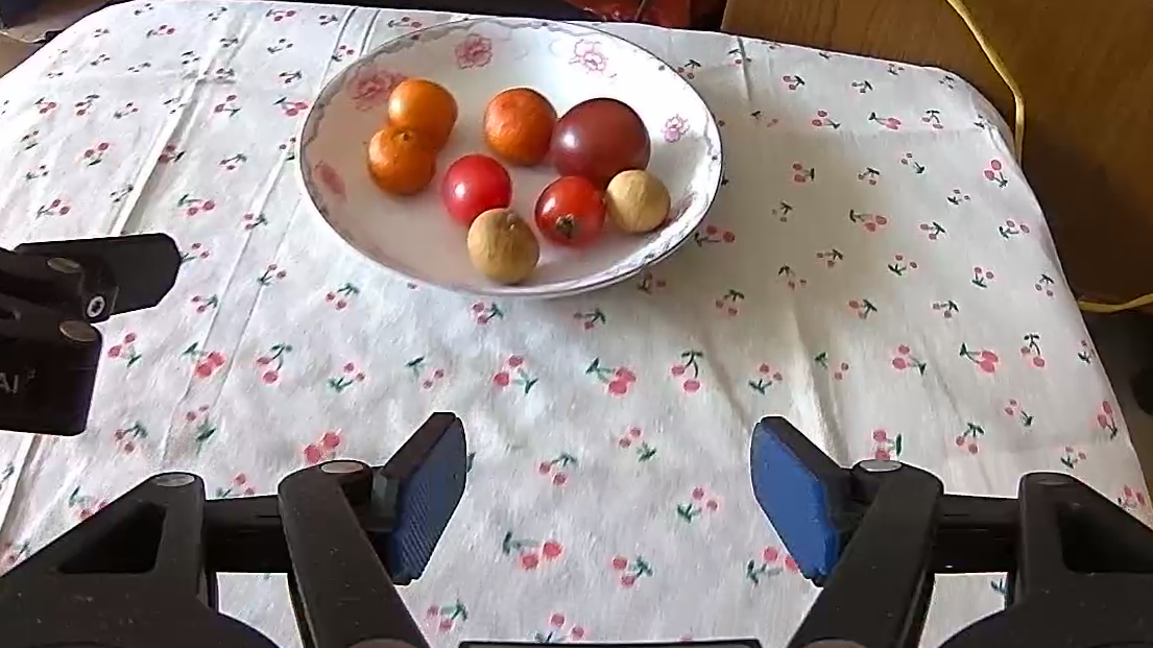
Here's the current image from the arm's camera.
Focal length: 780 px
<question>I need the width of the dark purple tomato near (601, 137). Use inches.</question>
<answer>1.6 in</answer>
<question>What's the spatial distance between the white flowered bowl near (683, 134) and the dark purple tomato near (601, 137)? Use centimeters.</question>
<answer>5.0 cm</answer>
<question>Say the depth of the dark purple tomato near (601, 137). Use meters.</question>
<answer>0.318 m</answer>
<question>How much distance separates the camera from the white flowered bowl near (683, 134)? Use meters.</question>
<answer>0.351 m</answer>
